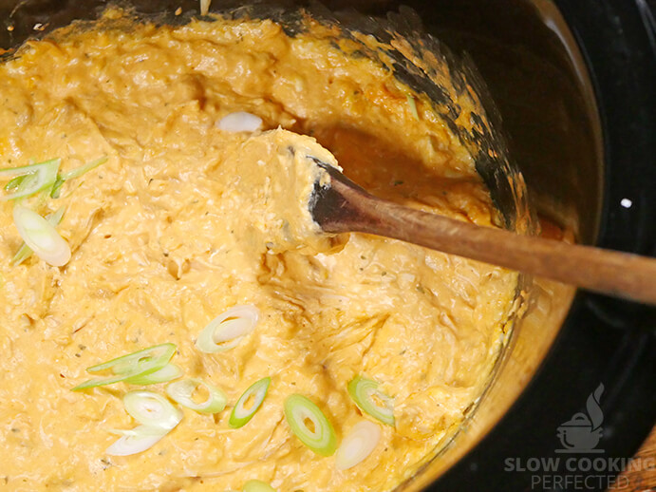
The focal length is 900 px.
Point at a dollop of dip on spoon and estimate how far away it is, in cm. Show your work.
Pixel: (278, 191)
Opposite edges: (266, 131), (289, 250)
Apparent size = √((289 − 266)² + (250 − 131)²) = 121 px
True size ≈ 4.2 cm
Distance = focal length × true size ÷ apparent size = 900 × 4.2 ÷ 121 = 31.2 cm
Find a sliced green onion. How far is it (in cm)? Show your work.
Pixel: (130, 366)
Opposite edges: (72, 389), (176, 348)
Apparent size = √((176 − 72)² + (389 − 348)²) = 112 px
True size ≈ 4.1 cm
Distance = focal length × true size ÷ apparent size = 900 × 4.1 ÷ 112 = 32.9 cm
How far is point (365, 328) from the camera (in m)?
0.335
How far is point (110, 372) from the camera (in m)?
0.331
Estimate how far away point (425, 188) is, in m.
0.347
